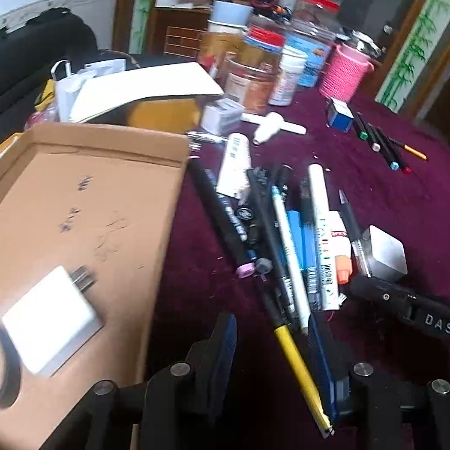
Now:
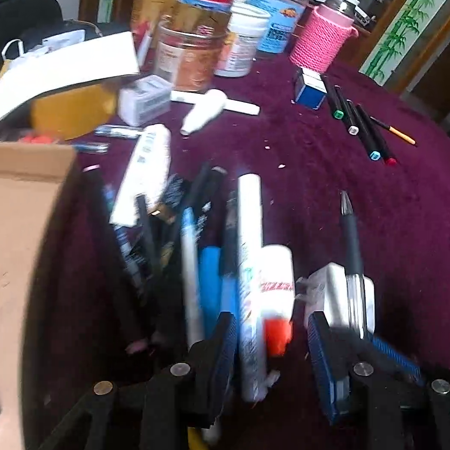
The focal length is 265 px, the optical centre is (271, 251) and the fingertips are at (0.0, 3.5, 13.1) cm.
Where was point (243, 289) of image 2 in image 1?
[320, 233]
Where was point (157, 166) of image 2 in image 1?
[243, 161]
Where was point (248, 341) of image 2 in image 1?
[326, 266]
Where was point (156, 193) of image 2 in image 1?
[248, 176]
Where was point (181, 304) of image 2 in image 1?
[279, 241]
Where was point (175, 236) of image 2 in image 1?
[267, 201]
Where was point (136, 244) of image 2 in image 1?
[240, 206]
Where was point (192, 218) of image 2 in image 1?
[278, 191]
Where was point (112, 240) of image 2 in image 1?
[220, 203]
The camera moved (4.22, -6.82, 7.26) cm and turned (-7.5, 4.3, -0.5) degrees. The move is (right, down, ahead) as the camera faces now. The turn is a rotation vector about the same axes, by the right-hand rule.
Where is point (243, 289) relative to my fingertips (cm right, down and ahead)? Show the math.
In image 1: (320, 233)
Lens distortion: small
Corrected for the turn = (320, 233) rotated by (7.5, -4.3, 0.5) degrees = (301, 198)
Disparity in y = 198 - 289 = -91 px
Pixels from centre = 198 - 251 = -53 px
Depth = (focal length · move down - pixels from centre · move ahead) / disparity = (265 · (-6.82) - (-53) · 7.26) / (-91) = (-1807.3 - (-384.78)) / (-91) = -1422.52 / (-91) = 15.6 cm
Right of the camera = (x - centre x) · depth / focal length = (243 - 271) · 15.6 / 265 = -1.6 cm
Down from the camera = (y - centre y) · depth / focal length = (289 - 251) · 15.6 / 265 = 2.2 cm
Offset = (right, down, depth) - fingertips = (-1.6, 2.2, 15.6) - (0.0, 3.5, 13.1) = (-1.6, -1.3, 2.5) cm
Would closing now pinch that exact spot? no
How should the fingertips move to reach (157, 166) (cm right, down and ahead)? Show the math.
In image 1: (243, 161)
Lens distortion: too large to triangulate
Depth ≈ 19.2 cm
Right of the camera ≈ -9.2 cm
Down from the camera ≈ -6.8 cm
Offset = (right, down, depth) - fingertips = (-9.2, -6.8, 19.2) - (0.0, 3.5, 13.1) = (-9.2, -10.3, 6.1) cm
Would closing now pinch that exact spot? no
